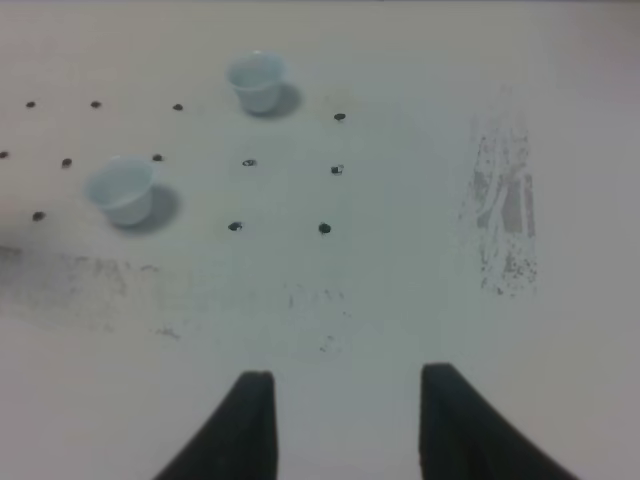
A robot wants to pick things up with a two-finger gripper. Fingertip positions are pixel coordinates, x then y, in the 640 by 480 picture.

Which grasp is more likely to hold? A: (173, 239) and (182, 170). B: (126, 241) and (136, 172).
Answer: B

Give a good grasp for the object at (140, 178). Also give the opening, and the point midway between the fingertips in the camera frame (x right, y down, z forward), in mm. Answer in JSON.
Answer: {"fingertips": [[84, 224], [175, 186]], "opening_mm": 76, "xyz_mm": [-152, -31, 489]}

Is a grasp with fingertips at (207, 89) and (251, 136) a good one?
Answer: No

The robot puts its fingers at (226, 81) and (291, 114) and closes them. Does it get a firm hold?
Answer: Yes

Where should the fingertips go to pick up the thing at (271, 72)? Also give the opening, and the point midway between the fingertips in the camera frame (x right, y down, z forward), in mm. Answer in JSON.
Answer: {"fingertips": [[220, 103], [301, 88]], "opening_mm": 76, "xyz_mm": [-54, -137, 560]}

